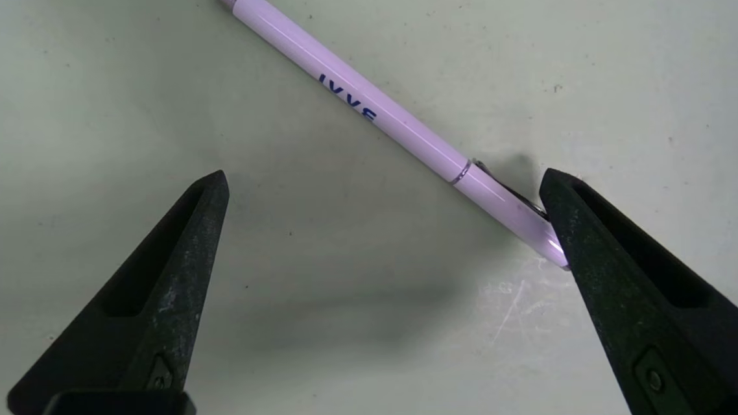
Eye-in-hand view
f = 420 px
[request] is the thin white pen @ [353, 95] closer than 6 centimeters to the camera
(A) Yes (B) No
[reply] (B) No
[request] What is the Euclidean distance between point [556, 248] and the thin white pen @ [353, 95]?
(A) 35.6 centimeters (B) 7.8 centimeters (C) 12.9 centimeters (D) 21.5 centimeters
[reply] (B) 7.8 centimeters
[request] How far is point [394, 167] from where the picture was taken?
(A) 13.4 centimeters (B) 6.5 centimeters
[reply] (A) 13.4 centimeters
[request] What is the true 3D distance from point [585, 338] to point [394, 167]?
(A) 5.2 centimeters (B) 3.2 centimeters (C) 8.7 centimeters
[reply] (C) 8.7 centimeters
